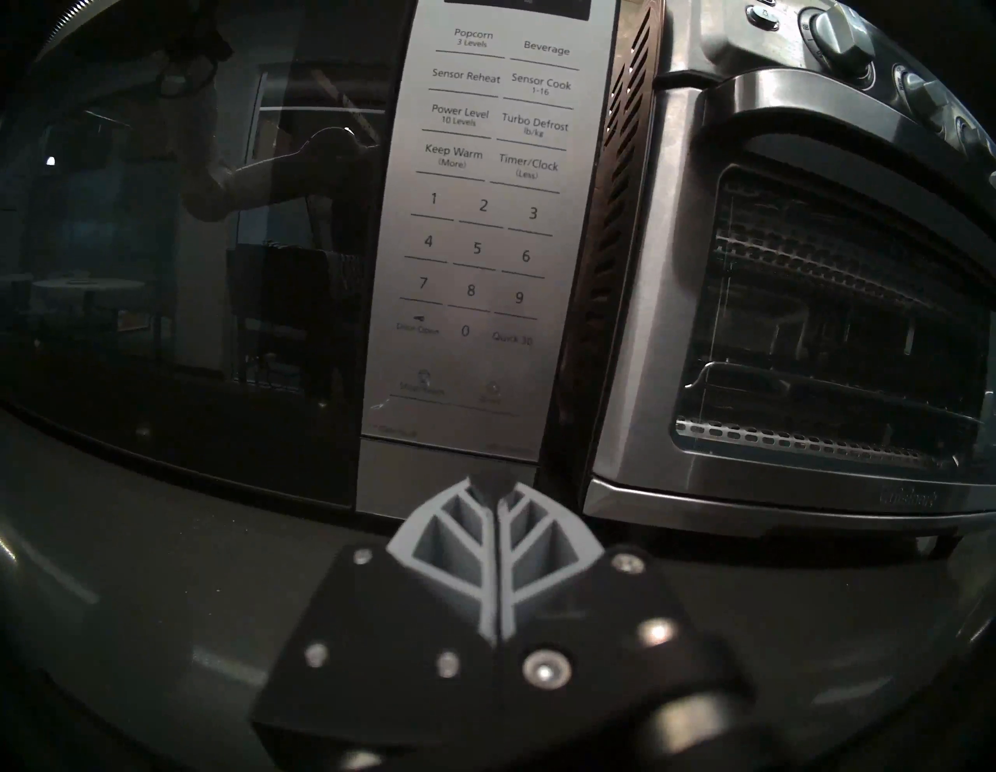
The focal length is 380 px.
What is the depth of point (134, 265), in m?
0.162
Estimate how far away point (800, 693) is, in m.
0.118
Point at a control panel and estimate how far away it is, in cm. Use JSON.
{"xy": [475, 214], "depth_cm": 15.4}
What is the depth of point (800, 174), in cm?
14.5
